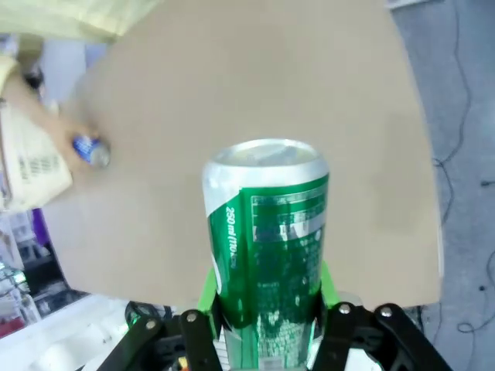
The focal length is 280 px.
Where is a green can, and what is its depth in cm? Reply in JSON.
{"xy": [267, 231], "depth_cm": 11.1}
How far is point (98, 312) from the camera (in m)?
1.696
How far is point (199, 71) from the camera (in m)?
0.425
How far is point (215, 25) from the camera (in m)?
0.395
